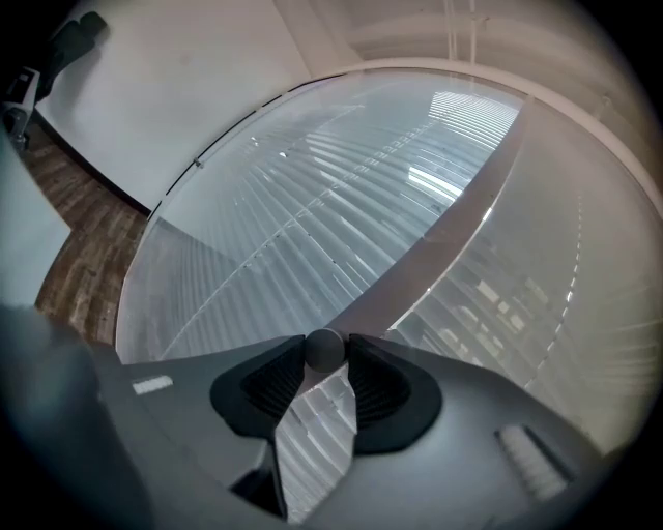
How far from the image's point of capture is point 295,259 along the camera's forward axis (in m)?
0.200

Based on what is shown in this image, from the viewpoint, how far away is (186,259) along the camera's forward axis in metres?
0.300

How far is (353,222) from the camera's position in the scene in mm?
197

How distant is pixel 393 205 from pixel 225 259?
0.921ft

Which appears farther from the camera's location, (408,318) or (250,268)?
(250,268)

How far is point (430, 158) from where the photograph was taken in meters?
0.203

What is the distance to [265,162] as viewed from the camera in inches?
14.60

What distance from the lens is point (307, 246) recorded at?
0.666 ft

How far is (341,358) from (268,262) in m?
0.160

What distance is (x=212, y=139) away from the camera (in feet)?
3.507

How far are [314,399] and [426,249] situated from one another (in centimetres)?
17.6

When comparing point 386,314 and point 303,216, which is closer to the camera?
point 386,314

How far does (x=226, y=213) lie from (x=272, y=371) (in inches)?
14.56

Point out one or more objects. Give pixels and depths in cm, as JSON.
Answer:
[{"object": "small dark round knob", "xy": [323, 351], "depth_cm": 10.4}, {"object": "post", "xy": [445, 233], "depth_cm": 12.1}]

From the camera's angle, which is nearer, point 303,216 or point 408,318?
point 408,318

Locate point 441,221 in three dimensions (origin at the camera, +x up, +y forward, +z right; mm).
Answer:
(37, 126, 106)

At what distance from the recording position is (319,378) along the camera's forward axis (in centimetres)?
11.6

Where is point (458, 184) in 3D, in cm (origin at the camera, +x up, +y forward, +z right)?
(10.5, 16.9, 18.0)
